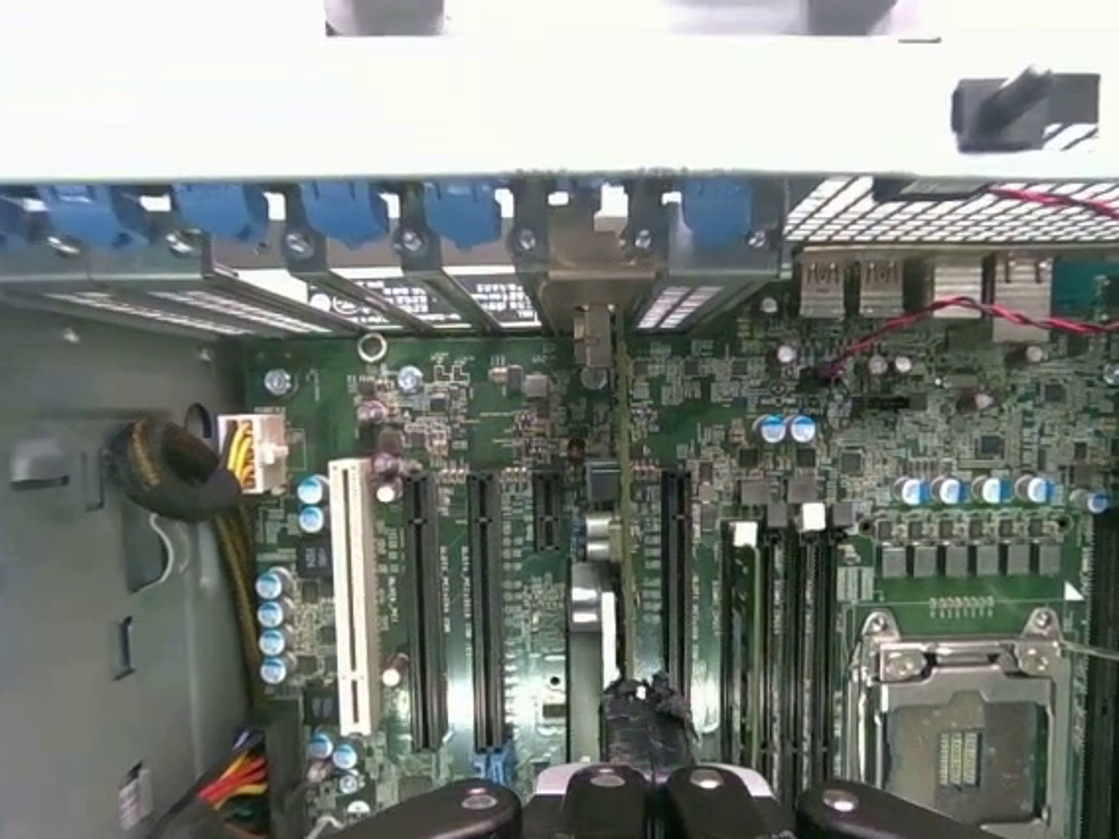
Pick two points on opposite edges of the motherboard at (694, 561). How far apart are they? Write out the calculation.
Physical size ≈ 27.3 cm
Opposite edges: (259, 566), (1092, 558)
Apparent size = √((1092 - 259)² + (566 - 558)²) = 833 px
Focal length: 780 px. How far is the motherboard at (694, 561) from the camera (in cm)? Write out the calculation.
Depth = focal length × physical size / apparent size = 780 × 27.3 / 833 = 25.6 cm
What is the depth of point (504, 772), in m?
0.25
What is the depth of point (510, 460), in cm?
24.9
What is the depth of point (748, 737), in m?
0.26
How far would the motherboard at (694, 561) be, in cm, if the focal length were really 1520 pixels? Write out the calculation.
Depth = focal length × physical size / apparent size = 1520 × 27.3 / 833 = 49.8 cm
